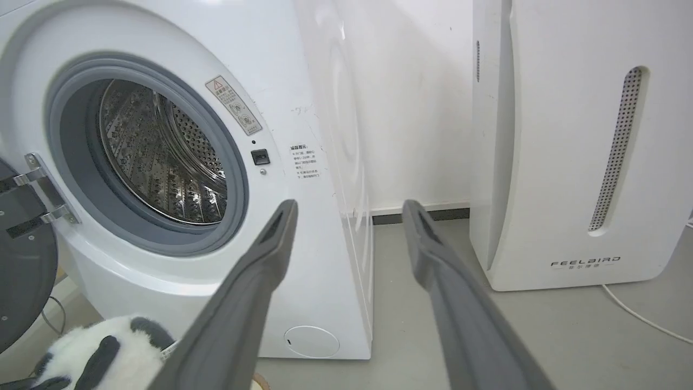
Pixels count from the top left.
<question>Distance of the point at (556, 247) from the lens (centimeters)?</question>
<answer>55.0 centimeters</answer>
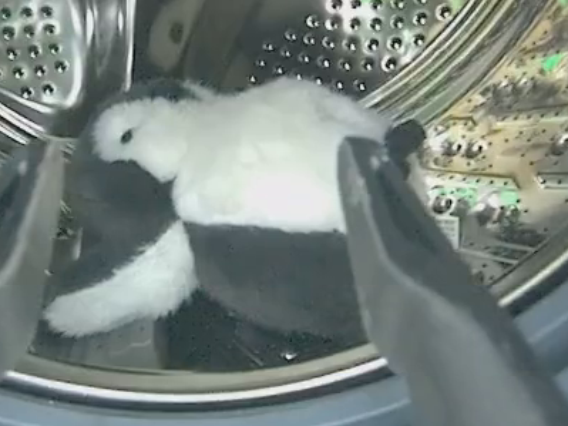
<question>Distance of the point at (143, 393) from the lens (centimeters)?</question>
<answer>25.5 centimeters</answer>
